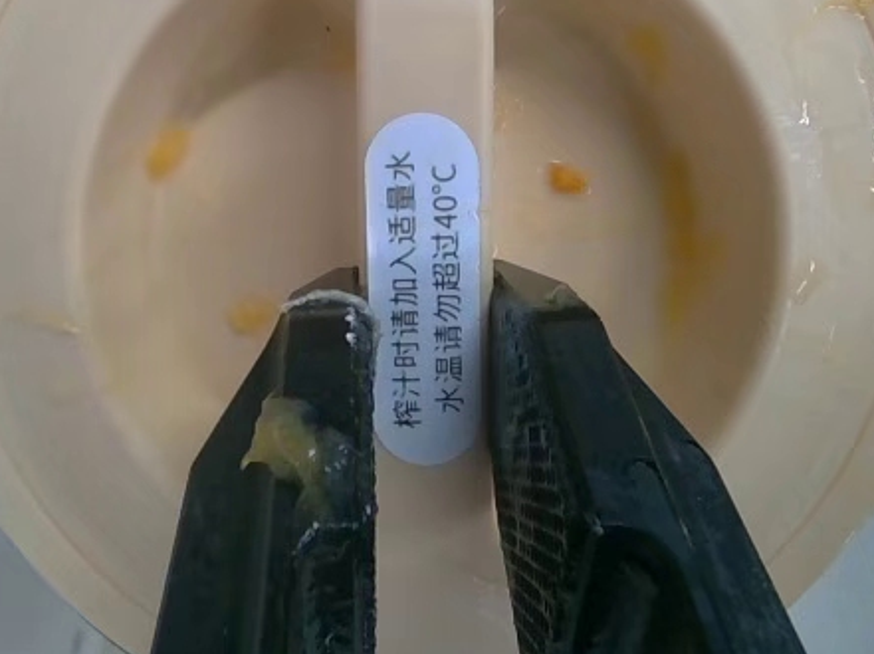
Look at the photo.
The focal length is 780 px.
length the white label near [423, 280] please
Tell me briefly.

It measures roughly 4.2 cm.

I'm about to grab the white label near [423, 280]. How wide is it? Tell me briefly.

Probably around 1.3 cm.

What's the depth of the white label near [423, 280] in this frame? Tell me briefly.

It's 9.2 cm away.

